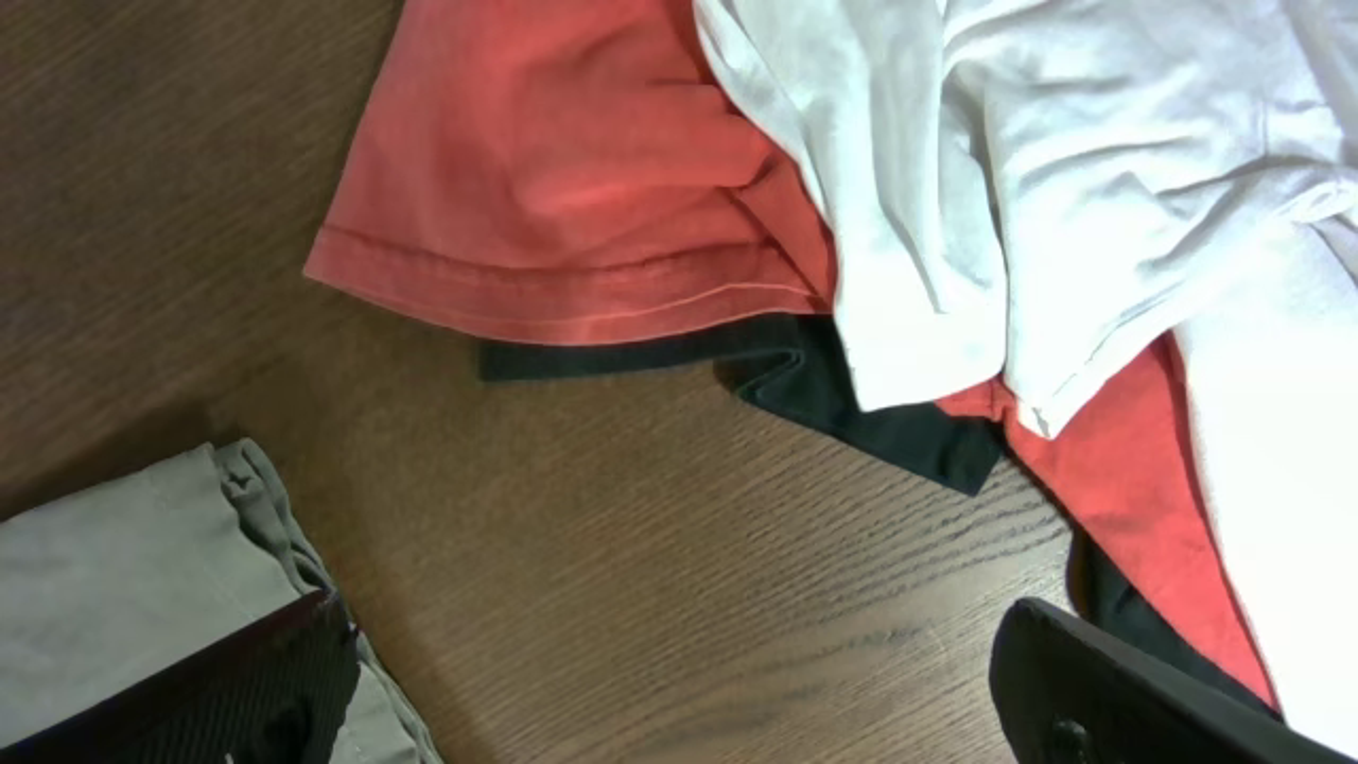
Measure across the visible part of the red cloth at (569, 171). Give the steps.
Physical size ≈ 12.9 cm
Opposite edges: (346, 171), (794, 171)
Size in the image = 794 - 346 = 448 px
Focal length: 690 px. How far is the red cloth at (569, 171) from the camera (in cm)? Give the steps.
Depth = focal length × physical size / size in the image = 690 × 12.9 / 448 = 19.9 cm
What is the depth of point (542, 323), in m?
0.198
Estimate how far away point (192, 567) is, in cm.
21.0
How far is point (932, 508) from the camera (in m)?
0.209
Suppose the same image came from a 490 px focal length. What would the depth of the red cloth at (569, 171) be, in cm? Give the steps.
Depth = focal length × physical size / size in the image = 490 × 12.9 / 448 = 14.1 cm
